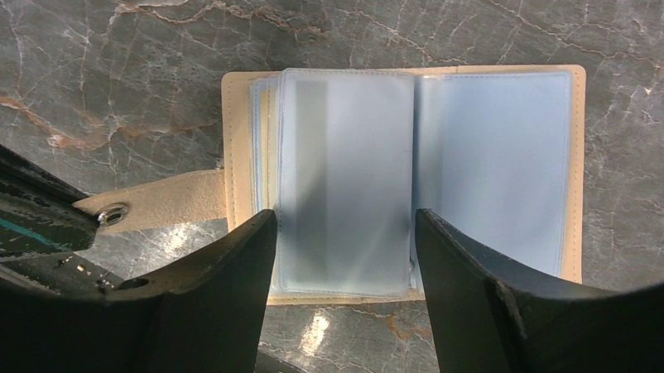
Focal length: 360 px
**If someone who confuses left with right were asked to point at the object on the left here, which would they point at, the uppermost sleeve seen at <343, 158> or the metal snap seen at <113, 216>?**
the uppermost sleeve

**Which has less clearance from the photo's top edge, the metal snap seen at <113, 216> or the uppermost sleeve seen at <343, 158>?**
the uppermost sleeve

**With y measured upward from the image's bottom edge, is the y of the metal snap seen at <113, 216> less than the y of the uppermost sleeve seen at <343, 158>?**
yes

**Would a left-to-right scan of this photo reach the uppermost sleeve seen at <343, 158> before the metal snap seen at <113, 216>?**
no

